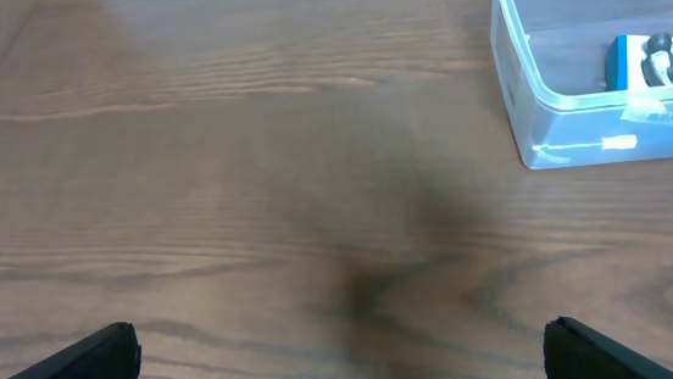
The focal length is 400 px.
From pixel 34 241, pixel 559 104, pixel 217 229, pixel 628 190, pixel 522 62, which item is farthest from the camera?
pixel 34 241

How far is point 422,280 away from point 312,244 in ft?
0.305

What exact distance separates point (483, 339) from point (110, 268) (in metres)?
0.316

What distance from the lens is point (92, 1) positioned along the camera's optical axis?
1.906ft

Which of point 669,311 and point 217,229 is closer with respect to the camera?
point 669,311

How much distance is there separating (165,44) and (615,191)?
1.653 ft

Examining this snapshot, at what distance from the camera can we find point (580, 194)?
0.975ft

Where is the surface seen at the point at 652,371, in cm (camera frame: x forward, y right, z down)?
(6.5, 5.5, 3.1)

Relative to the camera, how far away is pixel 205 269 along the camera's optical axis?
0.335 metres

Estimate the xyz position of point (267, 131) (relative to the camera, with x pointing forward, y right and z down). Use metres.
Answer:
(0.394, -0.067, -0.057)

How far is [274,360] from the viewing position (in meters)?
0.288

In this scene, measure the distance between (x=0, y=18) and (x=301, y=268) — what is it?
57.7 cm

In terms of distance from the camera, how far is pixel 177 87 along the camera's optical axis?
0.454m

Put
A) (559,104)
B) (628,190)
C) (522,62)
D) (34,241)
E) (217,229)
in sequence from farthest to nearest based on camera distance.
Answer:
(34,241), (217,229), (628,190), (522,62), (559,104)

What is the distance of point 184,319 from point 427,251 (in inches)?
7.85

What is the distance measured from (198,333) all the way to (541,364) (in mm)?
249

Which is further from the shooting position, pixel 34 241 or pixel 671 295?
pixel 34 241

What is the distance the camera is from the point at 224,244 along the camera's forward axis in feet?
1.125

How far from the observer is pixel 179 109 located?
0.436m

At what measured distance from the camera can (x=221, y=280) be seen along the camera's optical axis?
1.074 feet

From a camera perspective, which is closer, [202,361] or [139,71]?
[202,361]

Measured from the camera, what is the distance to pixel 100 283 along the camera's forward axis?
0.351 meters

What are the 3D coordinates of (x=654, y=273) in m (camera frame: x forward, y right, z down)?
(0.259, 0.219, 0.058)
